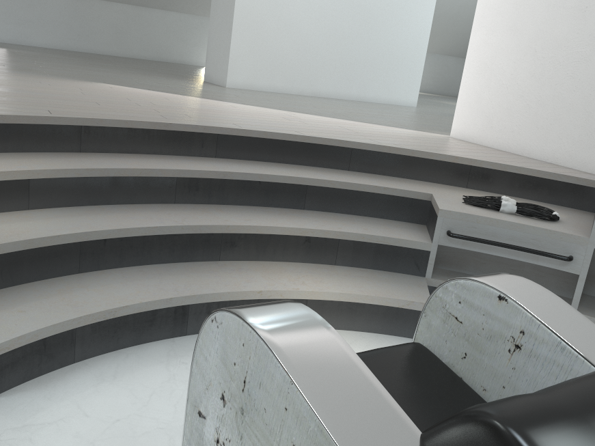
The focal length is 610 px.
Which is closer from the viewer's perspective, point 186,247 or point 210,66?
point 186,247

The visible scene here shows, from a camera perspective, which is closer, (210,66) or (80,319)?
(80,319)

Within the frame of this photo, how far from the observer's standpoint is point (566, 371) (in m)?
1.30

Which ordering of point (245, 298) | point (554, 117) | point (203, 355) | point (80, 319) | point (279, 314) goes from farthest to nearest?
1. point (554, 117)
2. point (245, 298)
3. point (80, 319)
4. point (203, 355)
5. point (279, 314)

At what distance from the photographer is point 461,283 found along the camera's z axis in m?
1.52

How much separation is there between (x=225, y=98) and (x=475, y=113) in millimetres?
2090

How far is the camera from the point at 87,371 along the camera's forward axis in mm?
2047

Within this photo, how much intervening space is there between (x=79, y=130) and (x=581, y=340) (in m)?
2.43

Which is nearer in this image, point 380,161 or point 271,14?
point 380,161

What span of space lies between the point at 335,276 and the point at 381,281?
8.5 inches

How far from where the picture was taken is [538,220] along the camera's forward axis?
2.91 metres

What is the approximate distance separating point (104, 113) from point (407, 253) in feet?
5.71

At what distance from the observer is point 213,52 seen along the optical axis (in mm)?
6840

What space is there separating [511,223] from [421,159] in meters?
0.82

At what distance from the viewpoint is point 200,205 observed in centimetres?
298

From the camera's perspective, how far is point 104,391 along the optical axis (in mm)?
1949

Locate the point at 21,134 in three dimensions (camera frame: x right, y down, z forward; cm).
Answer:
(-127, -41, 276)

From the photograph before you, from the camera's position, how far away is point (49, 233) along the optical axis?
7.52 feet

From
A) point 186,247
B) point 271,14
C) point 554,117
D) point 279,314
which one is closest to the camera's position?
point 279,314

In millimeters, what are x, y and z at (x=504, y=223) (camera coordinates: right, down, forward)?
(955, 0, 2818)

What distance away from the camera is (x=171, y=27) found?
1105cm

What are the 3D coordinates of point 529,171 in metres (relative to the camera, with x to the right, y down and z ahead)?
(1.29, -0.28, 3.39)

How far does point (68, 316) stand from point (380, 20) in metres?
6.11
